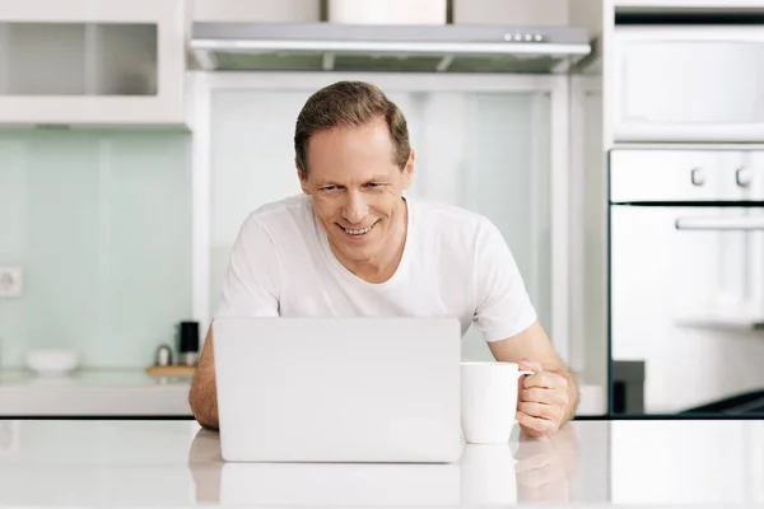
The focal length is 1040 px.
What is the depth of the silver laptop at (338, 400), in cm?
121.9
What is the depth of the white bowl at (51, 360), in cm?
293.0
